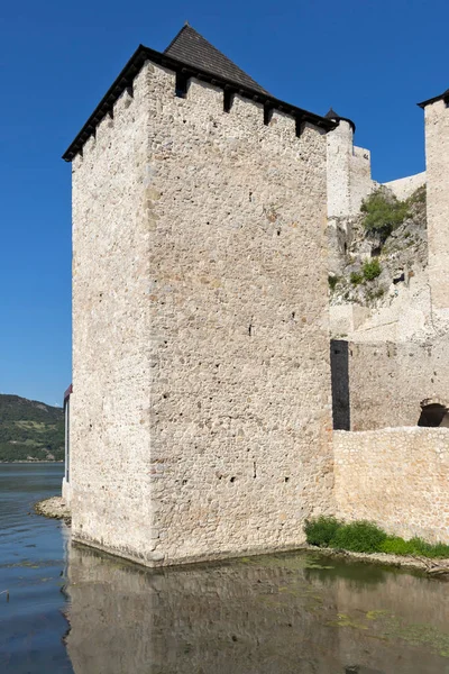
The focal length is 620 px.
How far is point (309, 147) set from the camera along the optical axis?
13414 millimetres

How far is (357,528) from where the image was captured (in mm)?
11516

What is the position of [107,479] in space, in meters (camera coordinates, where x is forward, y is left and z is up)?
(11.90, 2.24, -2.71)

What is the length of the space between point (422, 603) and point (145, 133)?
28.3 feet

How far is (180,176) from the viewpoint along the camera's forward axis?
37.1ft

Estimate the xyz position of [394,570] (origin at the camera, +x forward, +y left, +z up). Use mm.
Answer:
(10094, -2758, -3777)

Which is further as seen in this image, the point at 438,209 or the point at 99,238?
the point at 438,209

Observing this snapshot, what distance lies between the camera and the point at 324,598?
8.43 m

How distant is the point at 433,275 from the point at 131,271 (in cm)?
1406

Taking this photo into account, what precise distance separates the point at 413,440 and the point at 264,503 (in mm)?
2924

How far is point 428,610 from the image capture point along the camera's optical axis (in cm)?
776

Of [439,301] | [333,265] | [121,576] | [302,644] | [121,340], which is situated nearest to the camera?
[302,644]

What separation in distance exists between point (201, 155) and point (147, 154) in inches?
45.3

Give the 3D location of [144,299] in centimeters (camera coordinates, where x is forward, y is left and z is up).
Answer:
(1079, 139, 65)

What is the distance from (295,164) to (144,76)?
3.70 m

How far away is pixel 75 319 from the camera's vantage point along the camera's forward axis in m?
13.9

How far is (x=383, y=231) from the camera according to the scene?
3162cm

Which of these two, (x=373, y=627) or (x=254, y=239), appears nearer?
(x=373, y=627)

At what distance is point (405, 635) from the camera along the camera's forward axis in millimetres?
6871

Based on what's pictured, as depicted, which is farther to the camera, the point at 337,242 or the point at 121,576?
the point at 337,242

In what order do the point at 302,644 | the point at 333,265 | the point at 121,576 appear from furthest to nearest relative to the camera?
the point at 333,265 > the point at 121,576 > the point at 302,644

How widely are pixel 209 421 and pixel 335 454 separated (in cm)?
309

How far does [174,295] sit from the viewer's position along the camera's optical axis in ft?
35.9
